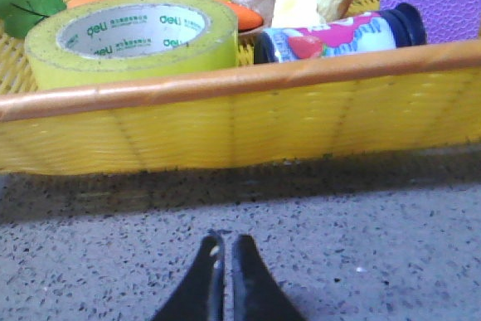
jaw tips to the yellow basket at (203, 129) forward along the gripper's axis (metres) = 0.061
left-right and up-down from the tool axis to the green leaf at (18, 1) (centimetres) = left: 14.4, up: 7.0
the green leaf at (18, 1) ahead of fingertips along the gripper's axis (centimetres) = 21.5
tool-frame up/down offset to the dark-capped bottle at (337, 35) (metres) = up: 0.055
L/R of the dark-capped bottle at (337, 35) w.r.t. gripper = right
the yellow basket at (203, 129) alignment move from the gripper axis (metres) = left: 0.008, up: 0.022
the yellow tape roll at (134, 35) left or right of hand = left
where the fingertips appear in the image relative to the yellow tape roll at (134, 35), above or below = below
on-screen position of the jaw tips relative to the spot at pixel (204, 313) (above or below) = above
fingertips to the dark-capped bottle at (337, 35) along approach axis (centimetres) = 11.1
